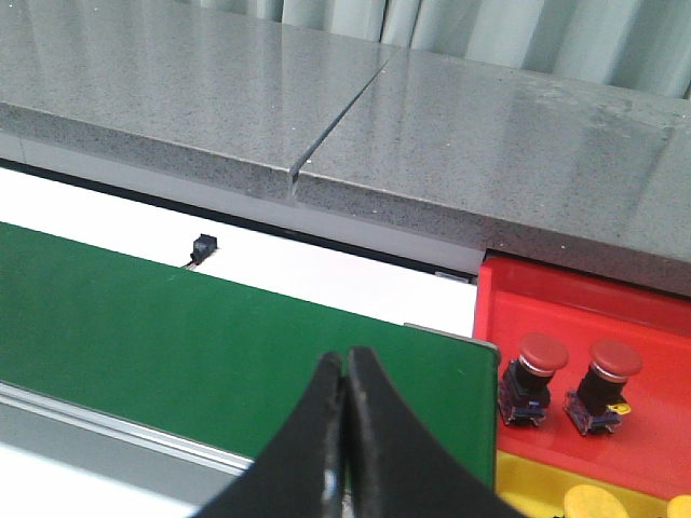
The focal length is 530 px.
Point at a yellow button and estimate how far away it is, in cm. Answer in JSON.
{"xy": [586, 501], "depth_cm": 31.4}
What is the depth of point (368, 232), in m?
0.608
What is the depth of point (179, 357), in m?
0.378
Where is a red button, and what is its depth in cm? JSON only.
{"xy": [543, 351], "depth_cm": 41.0}
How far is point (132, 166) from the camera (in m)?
0.644
